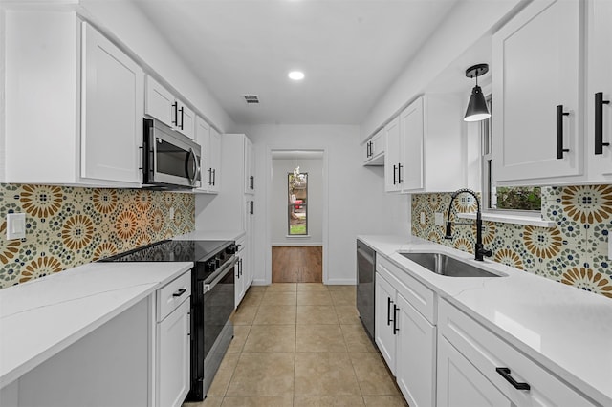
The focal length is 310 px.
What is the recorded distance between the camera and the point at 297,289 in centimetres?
453

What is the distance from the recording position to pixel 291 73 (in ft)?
9.46

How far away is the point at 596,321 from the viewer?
1057 millimetres

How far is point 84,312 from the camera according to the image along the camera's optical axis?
112 cm

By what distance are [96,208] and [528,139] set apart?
92.6 inches

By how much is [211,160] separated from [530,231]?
297cm

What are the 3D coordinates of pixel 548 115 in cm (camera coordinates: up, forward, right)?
(33, 116, 90)

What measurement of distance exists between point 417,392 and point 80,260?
2.07m

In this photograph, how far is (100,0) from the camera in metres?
1.48

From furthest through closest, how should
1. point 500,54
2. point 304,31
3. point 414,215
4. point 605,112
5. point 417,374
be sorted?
point 414,215 → point 304,31 → point 417,374 → point 500,54 → point 605,112

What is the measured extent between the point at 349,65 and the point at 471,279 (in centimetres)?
201

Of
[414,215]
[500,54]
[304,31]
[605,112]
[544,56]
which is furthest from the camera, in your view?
[414,215]

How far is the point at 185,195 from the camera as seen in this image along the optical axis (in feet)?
12.0

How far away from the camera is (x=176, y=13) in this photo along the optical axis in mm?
1952

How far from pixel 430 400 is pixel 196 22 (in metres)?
2.59

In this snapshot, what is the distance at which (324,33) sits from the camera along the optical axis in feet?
7.22

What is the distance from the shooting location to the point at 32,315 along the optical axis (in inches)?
42.8

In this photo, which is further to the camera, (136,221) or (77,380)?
(136,221)

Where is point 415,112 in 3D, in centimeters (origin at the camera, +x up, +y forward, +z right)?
(76, 261, 92)

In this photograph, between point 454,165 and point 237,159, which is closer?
point 454,165

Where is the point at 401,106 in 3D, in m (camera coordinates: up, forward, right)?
(0.89, 2.86, 0.87)

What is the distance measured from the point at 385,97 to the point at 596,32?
2.44 m

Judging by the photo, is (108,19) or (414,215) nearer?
(108,19)
